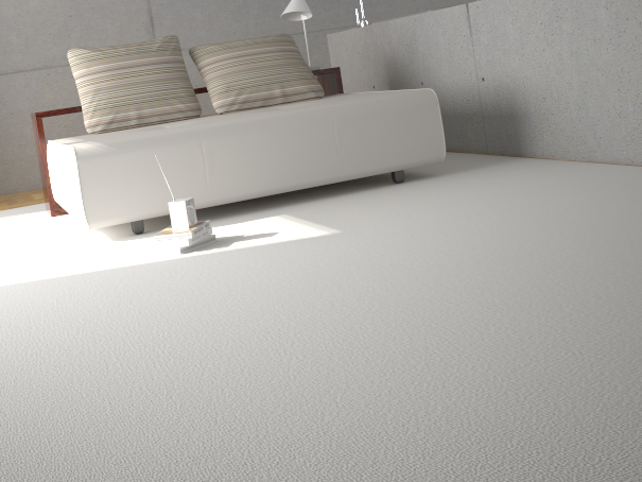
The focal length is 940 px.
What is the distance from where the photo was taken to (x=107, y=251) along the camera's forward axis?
15.2 ft

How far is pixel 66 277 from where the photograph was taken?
411 cm

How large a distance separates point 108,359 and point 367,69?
540 cm

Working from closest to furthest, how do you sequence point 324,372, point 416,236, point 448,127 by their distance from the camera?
point 324,372, point 416,236, point 448,127

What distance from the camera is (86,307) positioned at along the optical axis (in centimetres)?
349

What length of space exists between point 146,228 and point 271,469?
3436 mm

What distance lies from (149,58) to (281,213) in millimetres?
1903

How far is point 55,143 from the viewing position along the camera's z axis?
223 inches

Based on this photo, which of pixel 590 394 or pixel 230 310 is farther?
pixel 230 310

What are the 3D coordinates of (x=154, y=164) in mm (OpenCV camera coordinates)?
(-880, -402, 4910)

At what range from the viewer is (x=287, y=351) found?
103 inches

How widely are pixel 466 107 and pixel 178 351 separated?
4120mm

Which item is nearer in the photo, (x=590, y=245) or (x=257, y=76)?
(x=590, y=245)

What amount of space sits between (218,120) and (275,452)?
3.70 meters

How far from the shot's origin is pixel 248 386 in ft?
7.82

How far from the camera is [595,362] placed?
2.24 meters

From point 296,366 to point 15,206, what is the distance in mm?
5387

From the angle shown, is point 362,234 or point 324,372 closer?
point 324,372

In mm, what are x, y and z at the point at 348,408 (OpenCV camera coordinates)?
(59, 366, 2157)

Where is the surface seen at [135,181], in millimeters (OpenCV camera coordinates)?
(-975, -311, 4882)

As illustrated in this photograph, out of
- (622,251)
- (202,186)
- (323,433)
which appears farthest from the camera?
(202,186)

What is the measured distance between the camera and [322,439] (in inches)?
79.1

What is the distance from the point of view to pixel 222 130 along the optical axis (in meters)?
5.04
